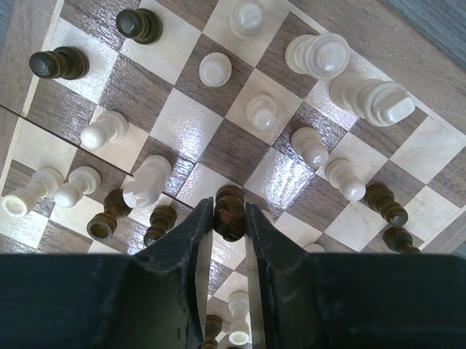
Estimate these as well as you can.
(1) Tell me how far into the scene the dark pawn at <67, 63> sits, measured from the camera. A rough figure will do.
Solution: 13 centimetres.
